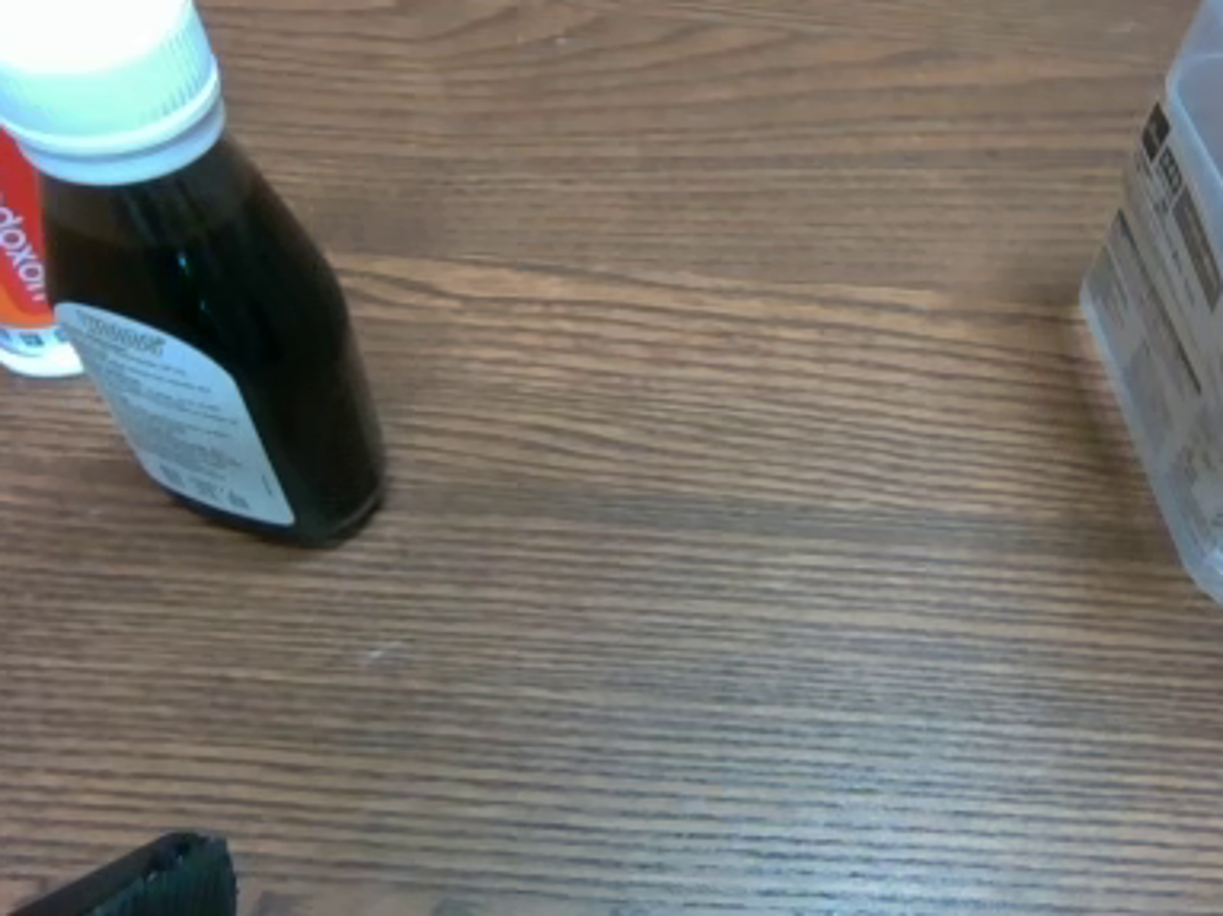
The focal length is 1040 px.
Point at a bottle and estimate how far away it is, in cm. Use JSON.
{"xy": [193, 288], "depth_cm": 16.3}
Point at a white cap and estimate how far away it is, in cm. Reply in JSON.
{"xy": [78, 30], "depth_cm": 13.6}
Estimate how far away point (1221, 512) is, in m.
0.224
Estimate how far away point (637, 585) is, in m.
0.224
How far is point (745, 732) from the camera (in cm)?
20.8
